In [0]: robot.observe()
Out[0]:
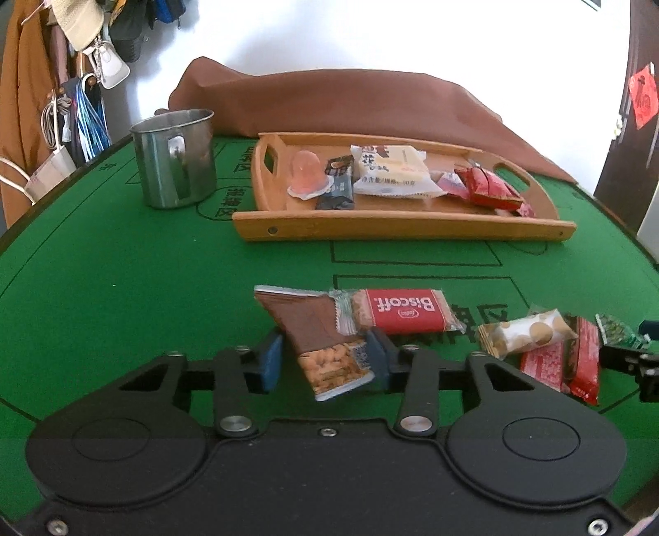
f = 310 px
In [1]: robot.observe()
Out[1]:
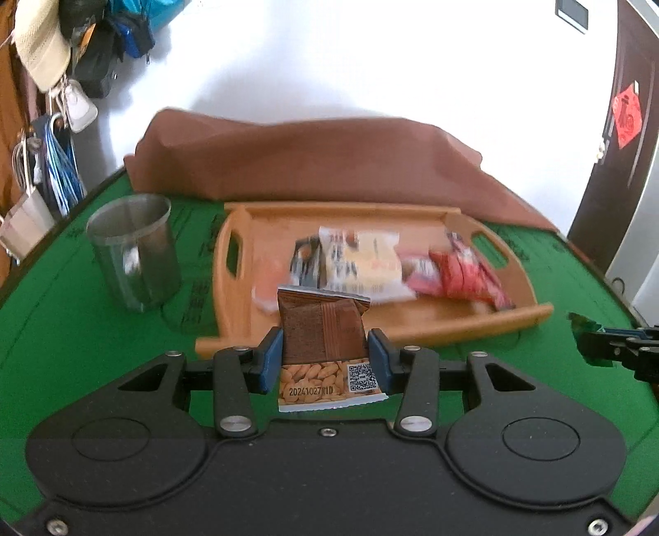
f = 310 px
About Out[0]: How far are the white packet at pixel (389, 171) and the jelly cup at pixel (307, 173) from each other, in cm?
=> roughly 8.3 centimetres
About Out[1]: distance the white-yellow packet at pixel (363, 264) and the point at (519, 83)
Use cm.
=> roughly 105.0 centimetres
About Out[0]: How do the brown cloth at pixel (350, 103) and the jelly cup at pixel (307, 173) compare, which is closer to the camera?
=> the jelly cup
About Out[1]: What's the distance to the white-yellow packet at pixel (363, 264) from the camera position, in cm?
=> roughly 31.2 centimetres
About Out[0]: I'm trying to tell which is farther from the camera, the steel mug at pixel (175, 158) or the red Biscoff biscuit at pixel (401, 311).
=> the steel mug
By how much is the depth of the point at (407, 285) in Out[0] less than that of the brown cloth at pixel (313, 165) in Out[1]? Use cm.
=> 28.6 centimetres
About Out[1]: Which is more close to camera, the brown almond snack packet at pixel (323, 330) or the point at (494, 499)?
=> the point at (494, 499)
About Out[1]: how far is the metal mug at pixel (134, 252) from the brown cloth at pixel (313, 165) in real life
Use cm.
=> roughly 35.4 centimetres
